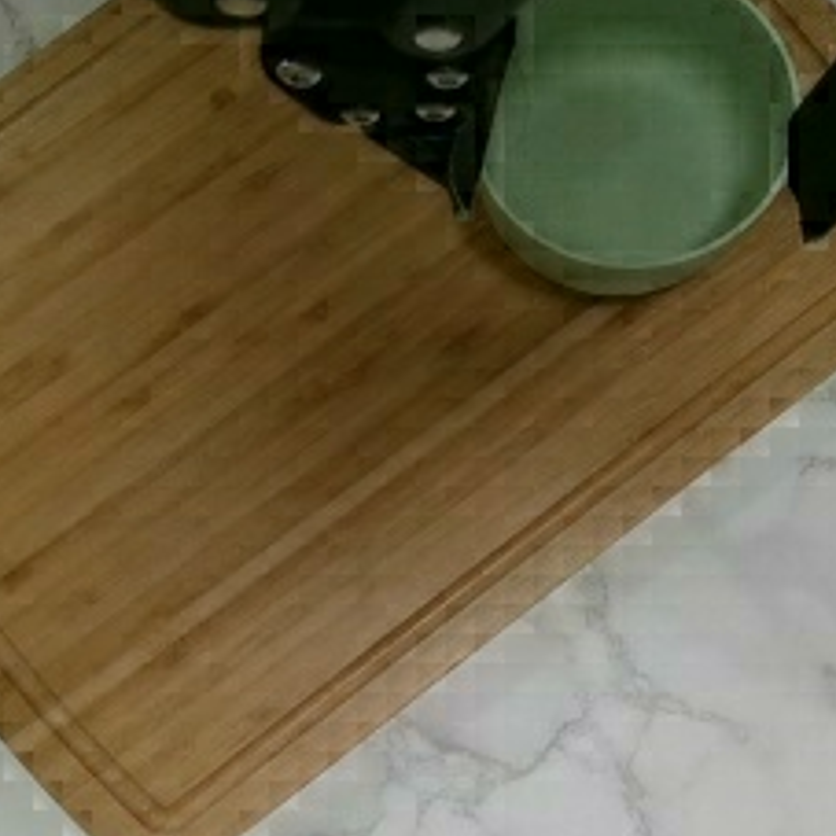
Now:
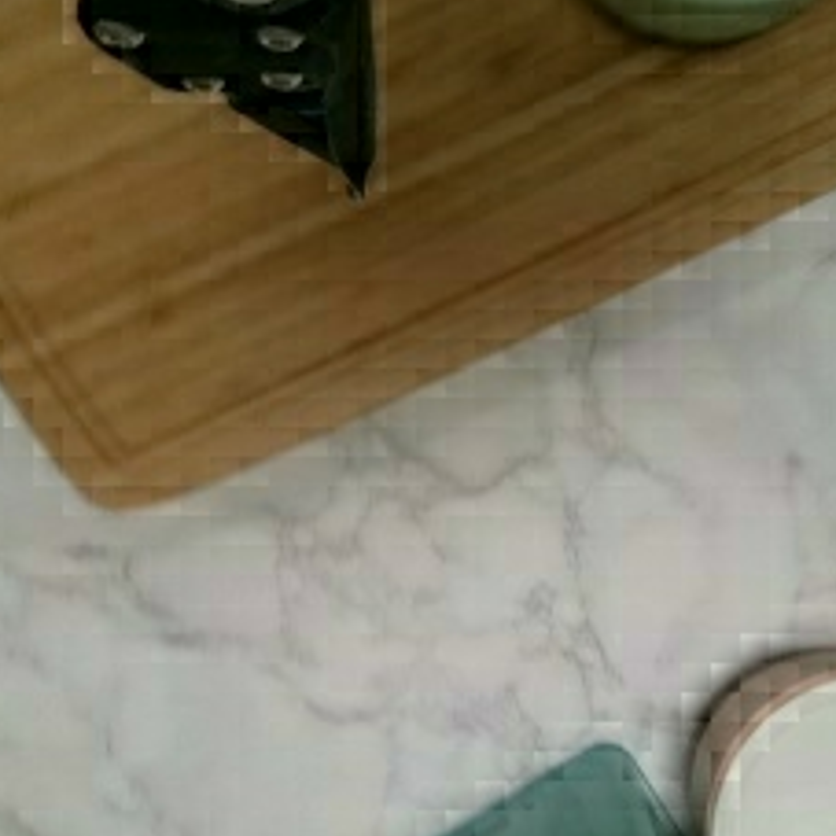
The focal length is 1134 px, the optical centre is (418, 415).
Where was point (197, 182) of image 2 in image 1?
[189, 517]
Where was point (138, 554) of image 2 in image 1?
out of view
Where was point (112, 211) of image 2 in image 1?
[110, 562]
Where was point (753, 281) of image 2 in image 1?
[745, 502]
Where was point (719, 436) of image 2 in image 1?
[752, 662]
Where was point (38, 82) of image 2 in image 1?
[19, 452]
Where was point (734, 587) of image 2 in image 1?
[807, 815]
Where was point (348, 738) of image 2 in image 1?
out of view
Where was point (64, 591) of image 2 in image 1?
out of view
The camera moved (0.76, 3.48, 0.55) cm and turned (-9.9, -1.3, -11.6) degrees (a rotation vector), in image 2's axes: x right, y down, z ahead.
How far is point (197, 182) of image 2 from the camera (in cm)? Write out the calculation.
In image 1: (189, 517)
Lens distortion: small
Corrected for the turn = (189, 517) rotated by (9.9, 1.3, 11.6) degrees = (219, 276)
Shift in y = 276 - 182 = 94 px
Pixels from centre = 276 - 415 = -139 px
Depth = (focal length · move down - pixels from centre · move ahead) / shift = (1134 · 3.48 - (-139) · 0.55) / 94 = (3946.32 - (-76.45)) / 94 = 4022.77 / 94 = 42.8 cm
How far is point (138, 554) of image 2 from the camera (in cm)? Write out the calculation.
In image 1: out of view, so can't triangulate
Estimated depth ≈ 43.9 cm
